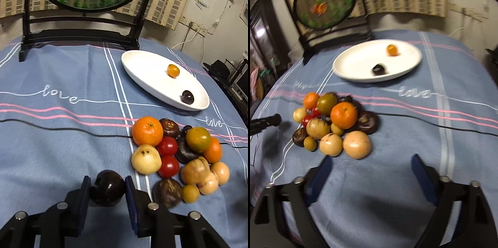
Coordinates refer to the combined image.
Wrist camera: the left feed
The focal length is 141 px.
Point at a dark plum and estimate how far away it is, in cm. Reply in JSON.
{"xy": [107, 191], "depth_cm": 10.3}
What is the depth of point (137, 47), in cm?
35.4
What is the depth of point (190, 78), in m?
0.351
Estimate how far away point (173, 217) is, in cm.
6.8
